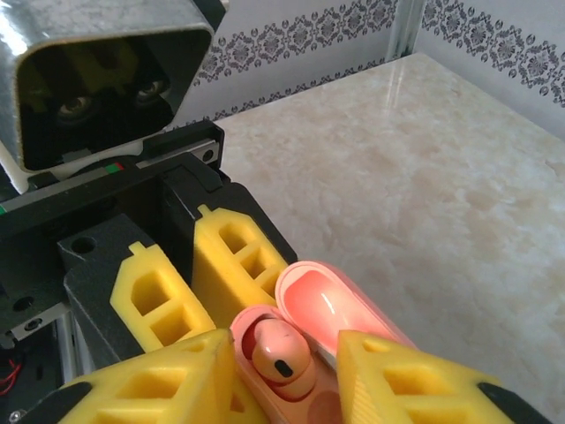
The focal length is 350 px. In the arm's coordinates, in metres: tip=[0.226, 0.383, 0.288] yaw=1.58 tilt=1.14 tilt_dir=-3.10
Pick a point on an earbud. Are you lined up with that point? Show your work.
Earbud: at (281, 354)
Going straight down, the gripper lands at: (285, 347)
Gap right in the picture ≈ -0.001 m
Gap up in the picture ≈ -0.002 m
Picture right, in the arm's axes = (cos(yaw), sin(yaw)) = (cos(1.58), sin(1.58)) = (-0.009, 1.000)
Picture up, in the arm's axes = (-sin(yaw), cos(yaw)) = (-1.000, -0.009)
Move = gap right × picture right + gap up × picture up = -0.001 × (-0.009, 1.000) + (-0.002) × (-1.000, -0.009) = (0.002, -0.001) m
Target = tip + move = (0.226, 0.383) + (0.002, -0.001) = (0.228, 0.382) m
Distance to move = √(0.002² + (-0.001)²) = 0.002 m
Lined up (within 0.02 m)? 0.002 < 0.02, so yes
